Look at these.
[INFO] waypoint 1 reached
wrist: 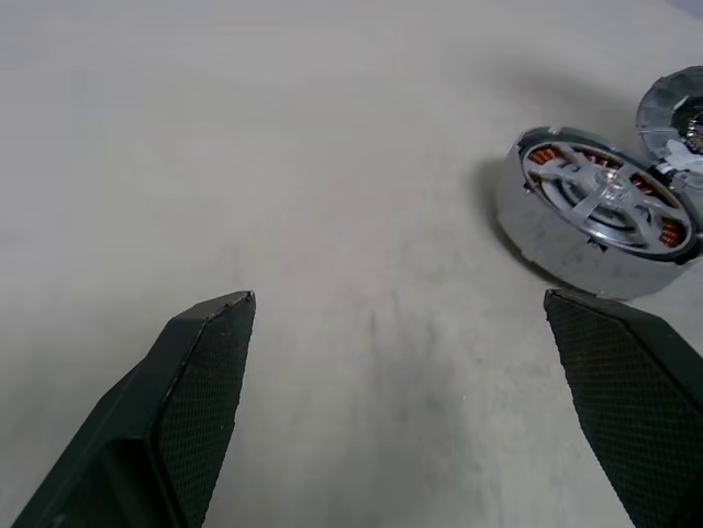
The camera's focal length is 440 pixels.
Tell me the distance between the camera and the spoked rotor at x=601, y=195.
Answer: 7.9 inches.
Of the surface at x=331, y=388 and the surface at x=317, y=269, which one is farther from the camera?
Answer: The surface at x=317, y=269.
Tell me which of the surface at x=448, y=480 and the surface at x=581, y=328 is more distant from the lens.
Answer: The surface at x=448, y=480.
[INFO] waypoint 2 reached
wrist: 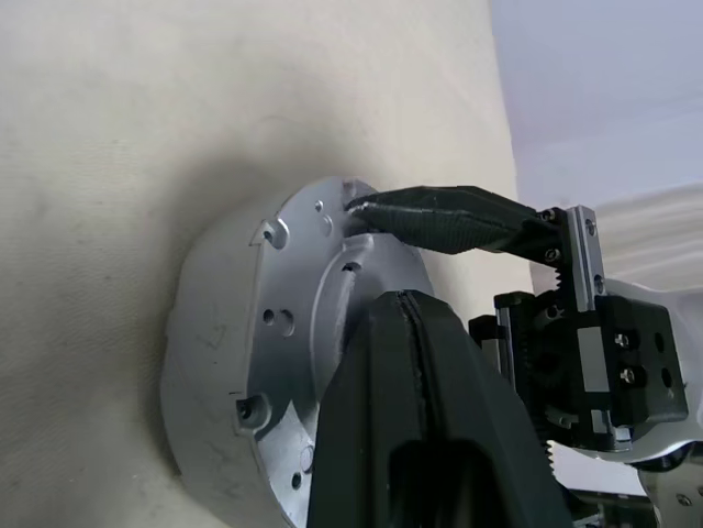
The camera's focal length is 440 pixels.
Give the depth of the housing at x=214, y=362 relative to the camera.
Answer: 3.4 inches.
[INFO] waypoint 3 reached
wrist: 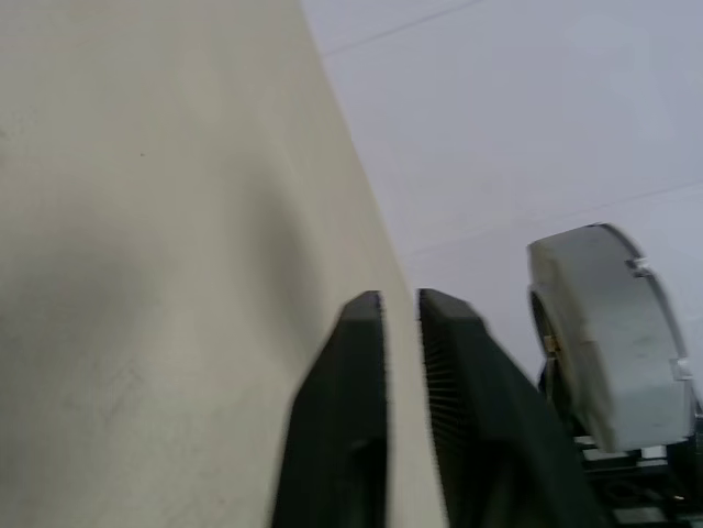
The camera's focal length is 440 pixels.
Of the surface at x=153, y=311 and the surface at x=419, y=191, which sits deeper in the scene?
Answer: The surface at x=419, y=191.
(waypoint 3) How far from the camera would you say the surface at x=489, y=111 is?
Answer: 24.6 inches.
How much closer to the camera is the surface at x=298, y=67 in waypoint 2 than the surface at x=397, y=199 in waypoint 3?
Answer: 20.3 inches.
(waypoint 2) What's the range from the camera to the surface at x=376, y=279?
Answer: 4.6 inches.
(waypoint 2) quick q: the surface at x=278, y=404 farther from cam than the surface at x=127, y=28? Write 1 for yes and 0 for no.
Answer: 0
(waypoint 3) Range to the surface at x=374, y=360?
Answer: 2.8 inches.
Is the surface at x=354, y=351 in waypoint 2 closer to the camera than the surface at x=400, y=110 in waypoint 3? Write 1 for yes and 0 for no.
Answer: 1
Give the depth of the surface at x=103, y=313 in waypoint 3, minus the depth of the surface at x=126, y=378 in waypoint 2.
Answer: 1.3 inches.
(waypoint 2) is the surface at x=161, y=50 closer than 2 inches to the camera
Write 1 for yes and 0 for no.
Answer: 0
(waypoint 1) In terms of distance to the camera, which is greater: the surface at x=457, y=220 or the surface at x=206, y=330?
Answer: The surface at x=457, y=220.
